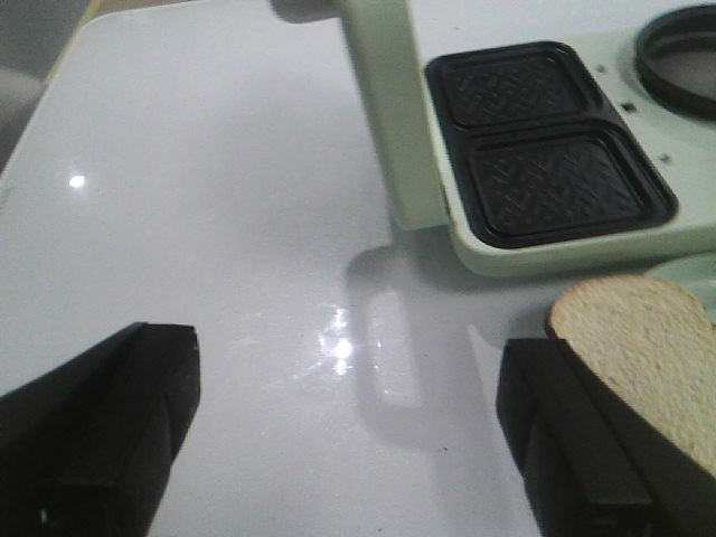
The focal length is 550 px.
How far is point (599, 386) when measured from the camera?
0.304 ft

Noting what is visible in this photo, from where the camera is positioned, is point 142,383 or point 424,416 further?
point 424,416

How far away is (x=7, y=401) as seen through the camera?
0.250 feet

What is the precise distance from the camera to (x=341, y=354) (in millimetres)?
388

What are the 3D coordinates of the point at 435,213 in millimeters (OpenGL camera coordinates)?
(45, 18, -323)

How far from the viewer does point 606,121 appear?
43.1 centimetres

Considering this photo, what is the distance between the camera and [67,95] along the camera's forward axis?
25.98 inches

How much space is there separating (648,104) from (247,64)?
0.44m

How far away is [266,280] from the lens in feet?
1.45

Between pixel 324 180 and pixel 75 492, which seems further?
pixel 324 180

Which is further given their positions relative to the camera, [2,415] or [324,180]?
[324,180]

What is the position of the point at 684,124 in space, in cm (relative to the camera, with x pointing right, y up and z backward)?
(24.5, 9.0, -41.7)

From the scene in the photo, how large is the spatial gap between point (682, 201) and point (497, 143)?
0.437ft

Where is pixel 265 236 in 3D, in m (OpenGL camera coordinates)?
(-0.080, 0.006, -0.473)

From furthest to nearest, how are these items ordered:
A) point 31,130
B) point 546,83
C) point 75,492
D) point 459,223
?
point 31,130, point 546,83, point 459,223, point 75,492

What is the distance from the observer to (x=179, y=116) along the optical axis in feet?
1.99

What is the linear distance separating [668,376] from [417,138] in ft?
0.65

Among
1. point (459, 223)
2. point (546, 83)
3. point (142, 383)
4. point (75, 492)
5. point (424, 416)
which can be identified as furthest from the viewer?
point (546, 83)

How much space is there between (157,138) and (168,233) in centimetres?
14.7

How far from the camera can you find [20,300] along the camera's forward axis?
0.45 m

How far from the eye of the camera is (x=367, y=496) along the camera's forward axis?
1.065 ft

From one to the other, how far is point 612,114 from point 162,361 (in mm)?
429

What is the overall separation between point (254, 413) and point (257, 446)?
2.3 cm
